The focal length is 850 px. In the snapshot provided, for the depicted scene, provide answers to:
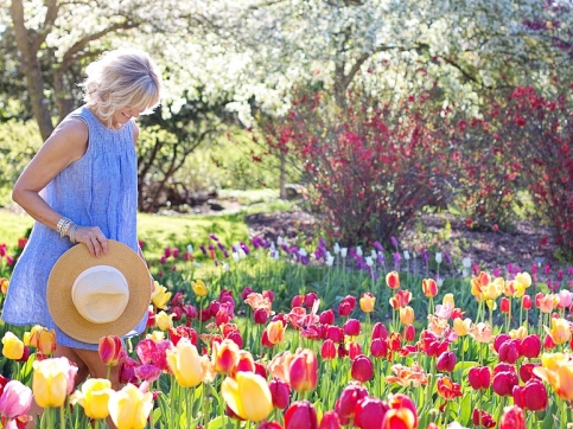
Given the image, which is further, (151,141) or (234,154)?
(234,154)

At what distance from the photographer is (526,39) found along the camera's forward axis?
39.5ft

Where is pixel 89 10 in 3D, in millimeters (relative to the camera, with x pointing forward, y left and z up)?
(10900, 2503, 2606)

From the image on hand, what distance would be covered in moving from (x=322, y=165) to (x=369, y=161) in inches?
20.0

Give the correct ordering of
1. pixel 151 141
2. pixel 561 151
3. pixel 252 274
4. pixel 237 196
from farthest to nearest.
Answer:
1. pixel 237 196
2. pixel 151 141
3. pixel 561 151
4. pixel 252 274

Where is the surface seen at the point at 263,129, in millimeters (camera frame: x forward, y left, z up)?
(9146, 241, 913)

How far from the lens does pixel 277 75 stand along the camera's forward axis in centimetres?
1232

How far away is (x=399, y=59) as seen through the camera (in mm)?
13010

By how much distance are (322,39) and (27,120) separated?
743 cm

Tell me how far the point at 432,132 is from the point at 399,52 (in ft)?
17.0

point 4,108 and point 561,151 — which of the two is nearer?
point 561,151

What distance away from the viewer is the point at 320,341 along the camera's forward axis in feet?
11.1

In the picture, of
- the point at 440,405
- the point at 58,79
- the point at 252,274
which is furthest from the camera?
the point at 58,79

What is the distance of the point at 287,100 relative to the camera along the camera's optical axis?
1298 cm

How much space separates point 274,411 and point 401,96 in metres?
6.59

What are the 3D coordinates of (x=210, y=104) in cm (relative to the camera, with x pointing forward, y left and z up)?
(1413, 126, 182)

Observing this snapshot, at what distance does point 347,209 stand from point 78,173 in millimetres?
5283

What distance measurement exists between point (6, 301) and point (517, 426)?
70.2 inches

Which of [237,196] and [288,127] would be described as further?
[237,196]

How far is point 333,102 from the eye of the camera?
28.2 ft

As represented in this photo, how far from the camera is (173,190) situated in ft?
54.1

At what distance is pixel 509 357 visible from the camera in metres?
2.53

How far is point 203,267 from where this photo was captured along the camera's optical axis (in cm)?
684
